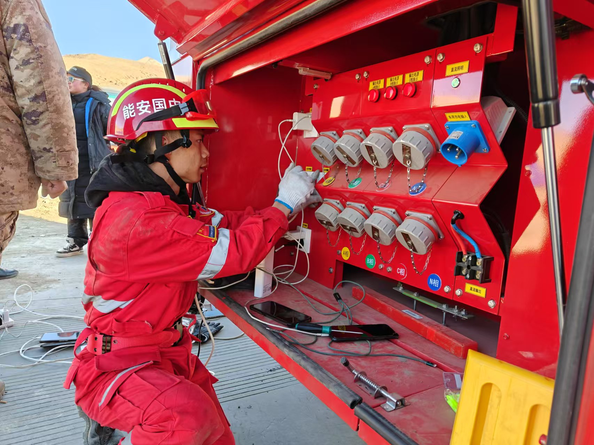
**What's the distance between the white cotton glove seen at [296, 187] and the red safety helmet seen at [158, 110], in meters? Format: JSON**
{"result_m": 0.41}

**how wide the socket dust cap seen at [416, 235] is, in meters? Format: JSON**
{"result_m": 0.09}

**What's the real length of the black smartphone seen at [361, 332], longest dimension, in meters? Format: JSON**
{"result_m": 0.16}

